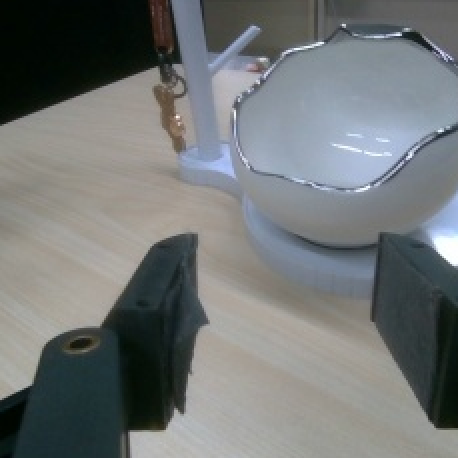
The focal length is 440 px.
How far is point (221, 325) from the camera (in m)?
0.237
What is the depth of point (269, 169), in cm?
27.5
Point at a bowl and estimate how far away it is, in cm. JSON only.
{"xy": [355, 117], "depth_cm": 28.5}
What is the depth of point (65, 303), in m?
0.262
